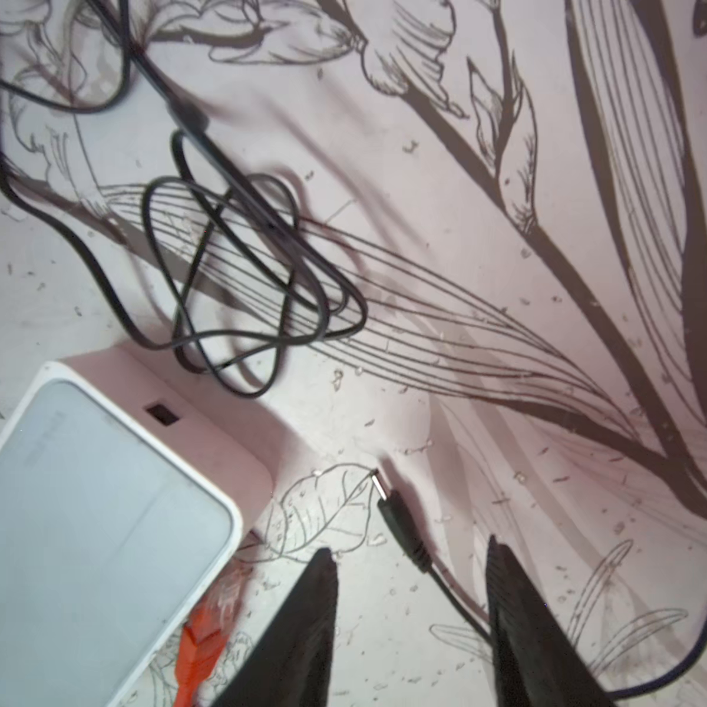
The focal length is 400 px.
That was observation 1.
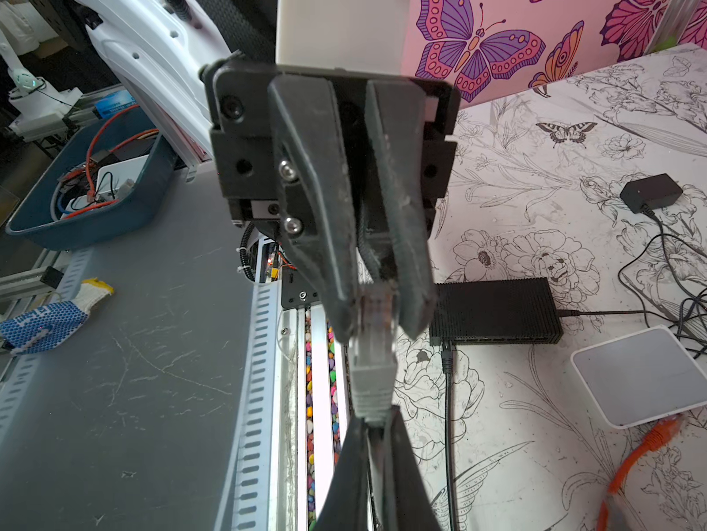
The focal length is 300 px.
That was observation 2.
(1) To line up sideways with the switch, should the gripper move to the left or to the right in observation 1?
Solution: Left.
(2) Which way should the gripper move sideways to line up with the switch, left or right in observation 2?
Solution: Right.
